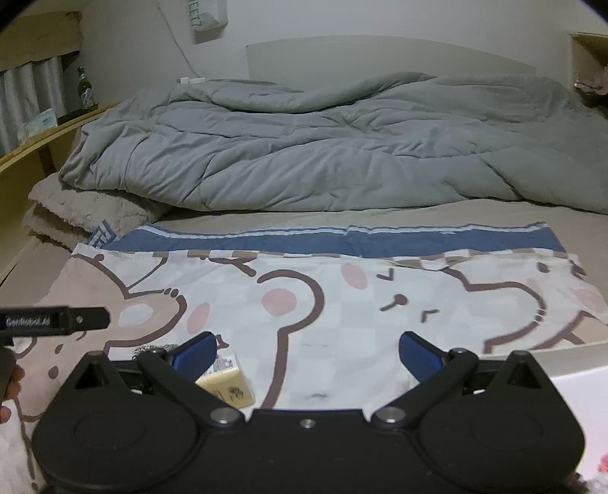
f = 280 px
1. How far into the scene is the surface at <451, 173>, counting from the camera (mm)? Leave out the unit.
510
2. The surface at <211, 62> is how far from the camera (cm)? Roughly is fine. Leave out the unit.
84
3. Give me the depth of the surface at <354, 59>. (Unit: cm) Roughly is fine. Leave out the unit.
78
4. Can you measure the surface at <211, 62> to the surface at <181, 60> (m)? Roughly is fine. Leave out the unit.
0.14
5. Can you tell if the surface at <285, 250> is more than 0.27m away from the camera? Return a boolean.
True
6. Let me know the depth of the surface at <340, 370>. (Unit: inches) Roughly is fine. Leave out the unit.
10
